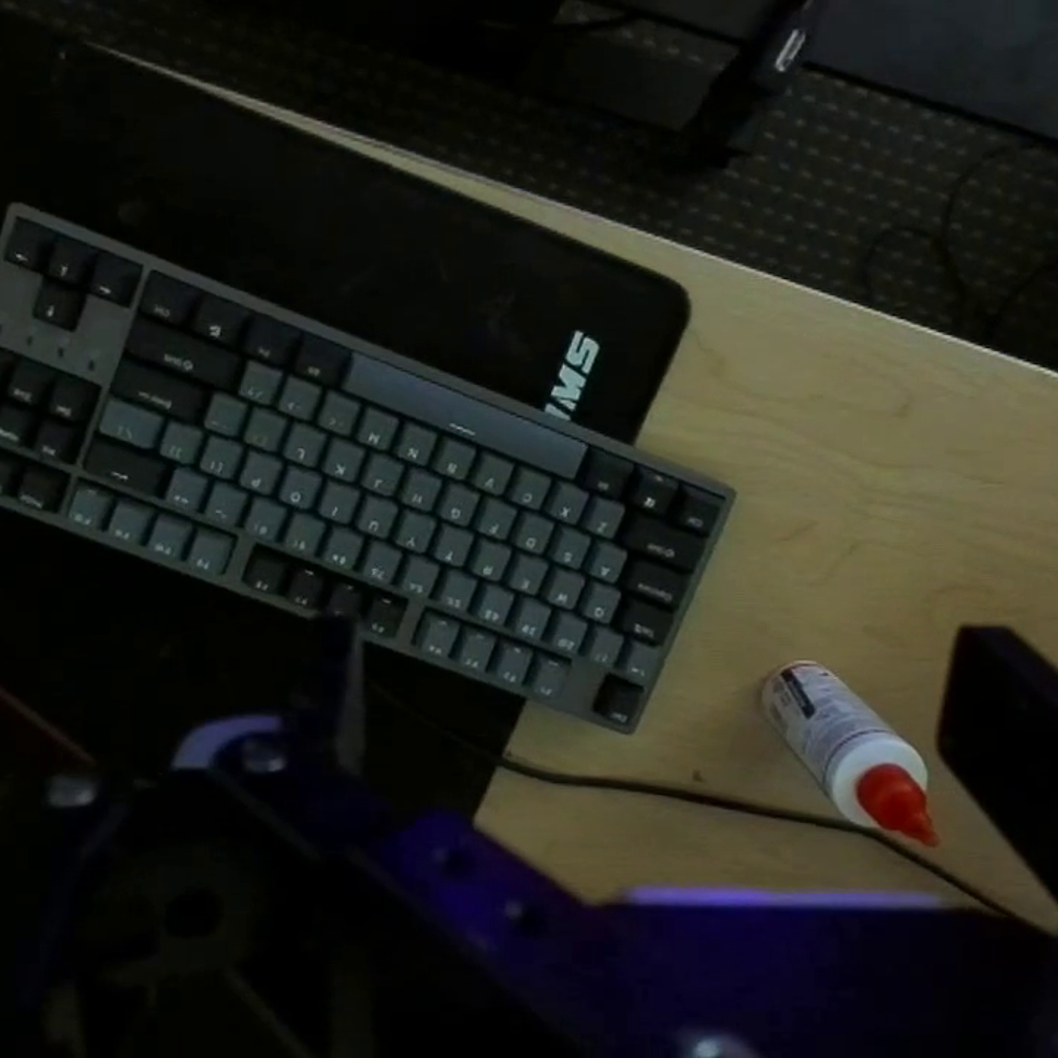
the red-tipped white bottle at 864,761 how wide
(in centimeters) To grasp the red-tipped white bottle at 864,761, the gripper must open about 3.8 cm.
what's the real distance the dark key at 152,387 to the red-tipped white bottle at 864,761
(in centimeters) Between the dark key at 152,387 and the red-tipped white bottle at 864,761, the distance is 35.3 cm.
